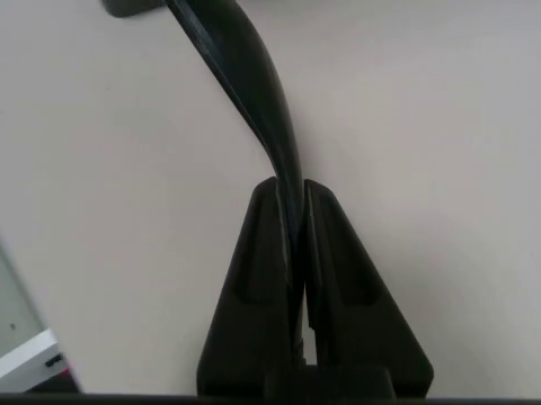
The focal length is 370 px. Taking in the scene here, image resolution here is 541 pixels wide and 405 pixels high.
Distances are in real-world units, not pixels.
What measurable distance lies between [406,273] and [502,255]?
0.039m

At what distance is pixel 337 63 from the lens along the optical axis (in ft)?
0.472

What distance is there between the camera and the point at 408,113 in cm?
14.3

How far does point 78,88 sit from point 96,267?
63 millimetres

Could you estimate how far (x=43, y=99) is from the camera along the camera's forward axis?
0.125 m

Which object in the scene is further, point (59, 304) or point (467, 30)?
point (467, 30)

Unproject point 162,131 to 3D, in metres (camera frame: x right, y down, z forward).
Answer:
(-0.038, -0.025, 0.128)

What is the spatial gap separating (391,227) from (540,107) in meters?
0.088

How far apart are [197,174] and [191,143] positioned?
0.012 metres

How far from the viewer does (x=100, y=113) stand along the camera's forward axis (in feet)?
0.415

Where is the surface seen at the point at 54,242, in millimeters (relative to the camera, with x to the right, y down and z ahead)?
(-71, 13, 119)

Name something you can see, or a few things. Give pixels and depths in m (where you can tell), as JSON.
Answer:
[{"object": "counter", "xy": [469, 113], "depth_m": 0.148}, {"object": "black spoon", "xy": [242, 78]}]

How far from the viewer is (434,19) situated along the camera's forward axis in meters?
0.156

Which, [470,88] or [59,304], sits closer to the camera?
[59,304]

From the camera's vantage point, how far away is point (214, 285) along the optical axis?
11.9 cm

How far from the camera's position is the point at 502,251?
0.136 m

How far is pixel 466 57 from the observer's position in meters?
0.154
